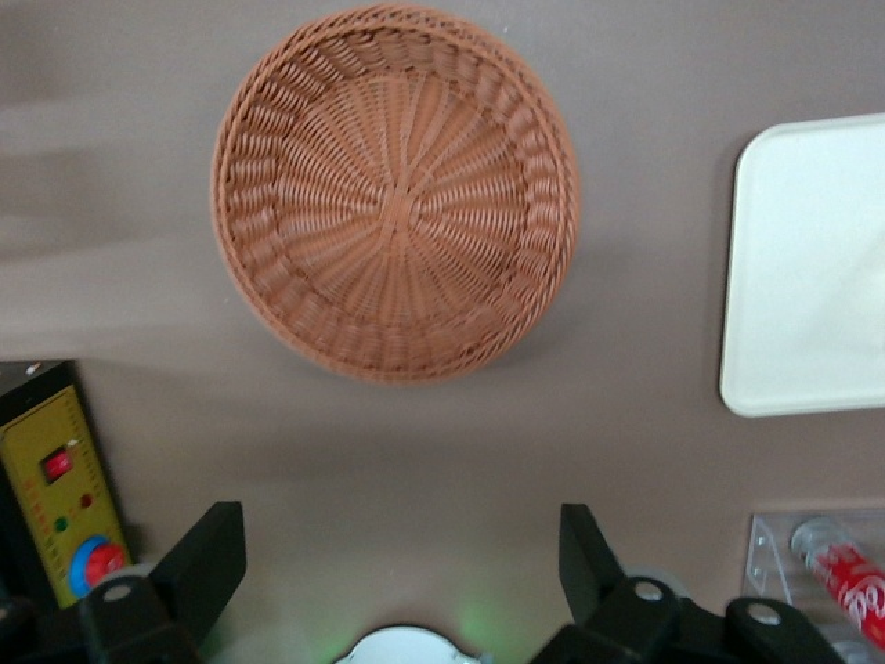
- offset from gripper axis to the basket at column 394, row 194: left 0.03 m and up 0.13 m
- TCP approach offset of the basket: 0.32 m
